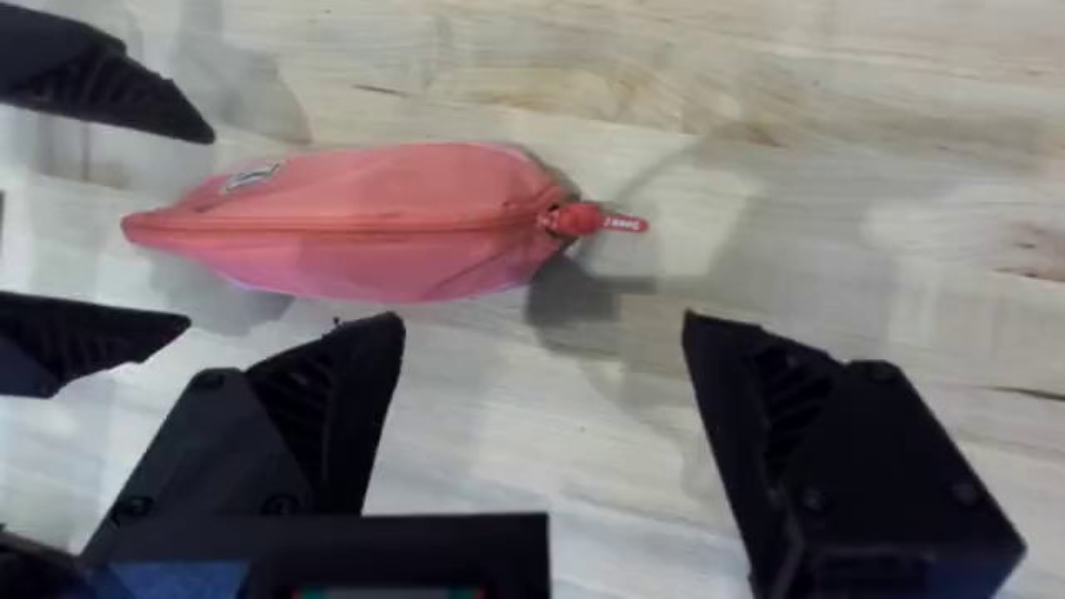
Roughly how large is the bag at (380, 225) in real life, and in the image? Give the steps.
Real span: about 24.0 cm
Opposite edges: (131, 241), (602, 211)
Apparent span = sqrt((602 - 131)^2 + (241 - 211)^2) = 472 px
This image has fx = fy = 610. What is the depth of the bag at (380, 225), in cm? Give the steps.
Distance from the camera = focal length * real span / apparent span = 610 * 24.0 / 472 = 31.0 cm
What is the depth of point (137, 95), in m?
0.288
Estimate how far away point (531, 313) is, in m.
0.367
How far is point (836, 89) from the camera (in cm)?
31.4
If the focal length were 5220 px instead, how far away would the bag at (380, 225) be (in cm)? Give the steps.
Distance from the camera = focal length * real span / apparent span = 5220 * 24.0 / 472 = 265.4 cm
